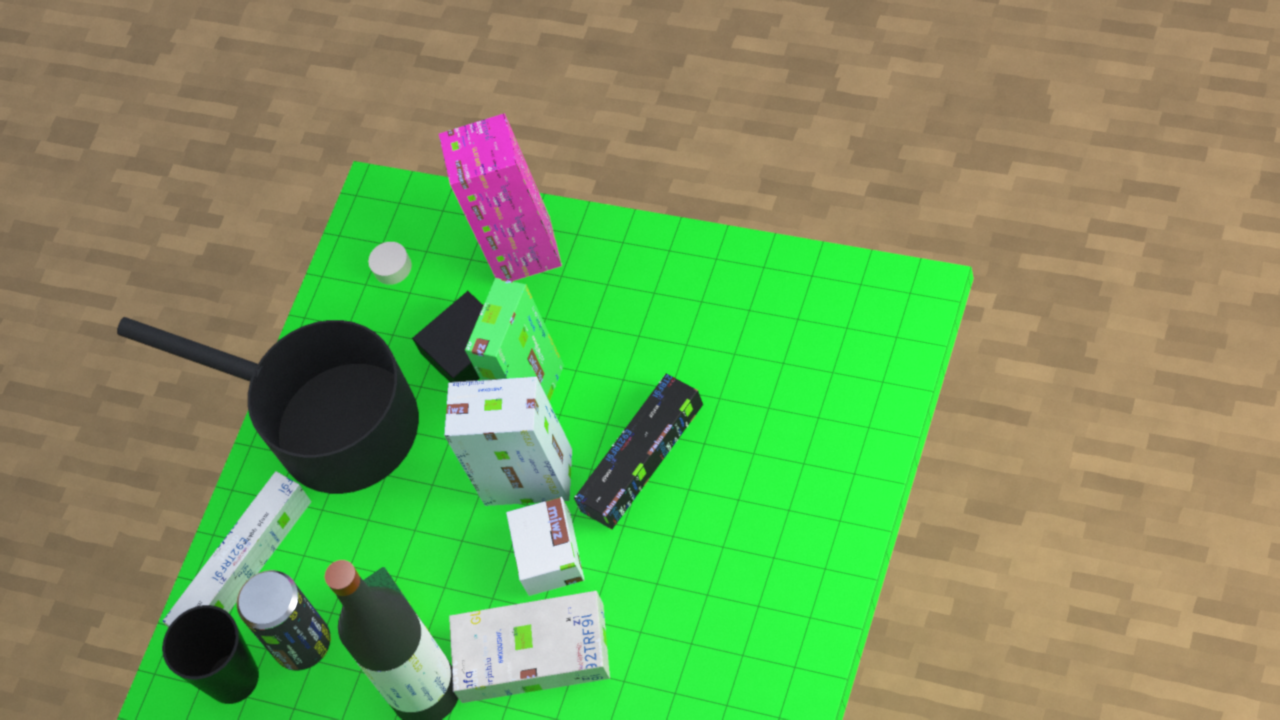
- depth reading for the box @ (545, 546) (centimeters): 271
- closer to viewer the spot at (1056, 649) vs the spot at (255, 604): spot at (255, 604)
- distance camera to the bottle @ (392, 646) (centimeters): 252
